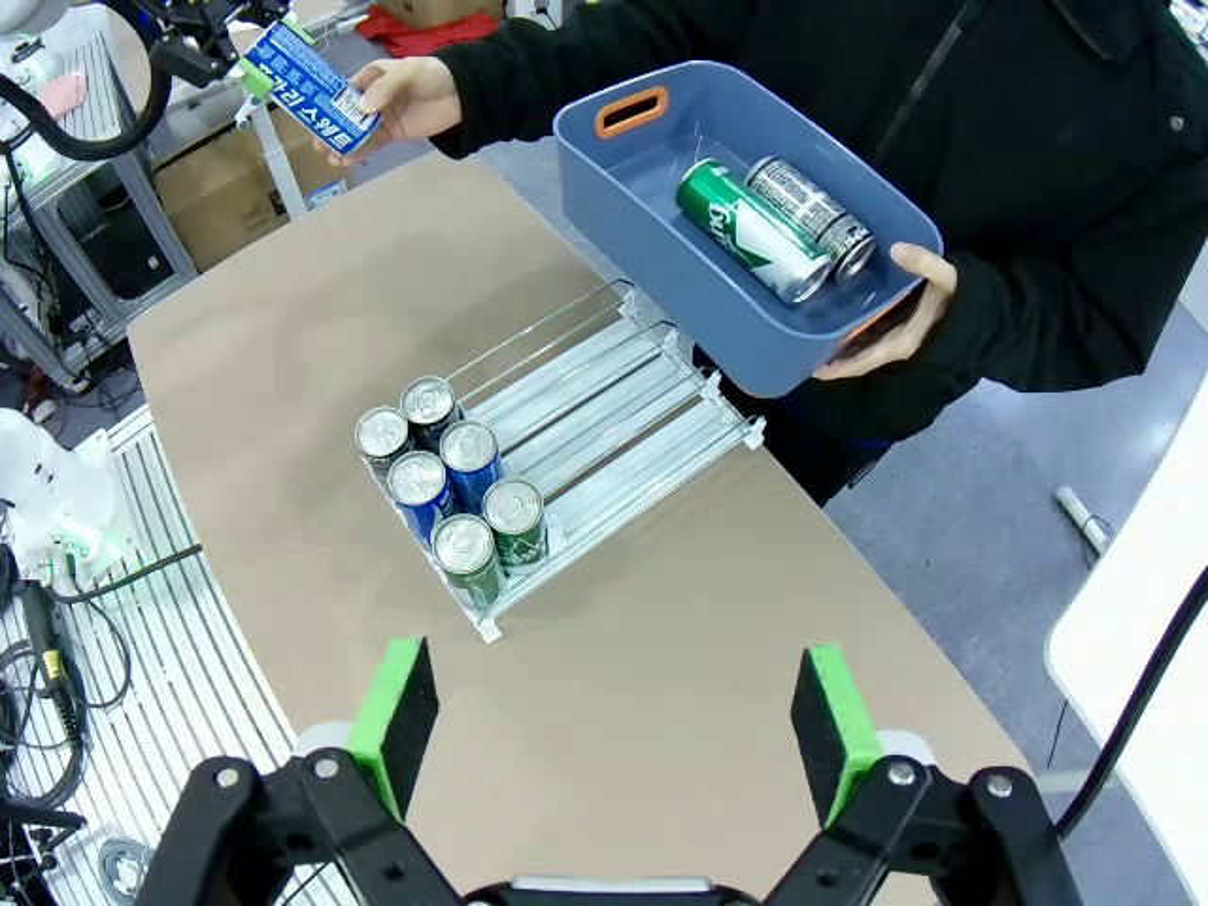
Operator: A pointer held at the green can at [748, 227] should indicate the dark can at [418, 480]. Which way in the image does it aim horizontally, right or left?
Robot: Left
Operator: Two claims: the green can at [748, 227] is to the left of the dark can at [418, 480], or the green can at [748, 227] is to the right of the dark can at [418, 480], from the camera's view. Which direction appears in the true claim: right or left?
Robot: Right
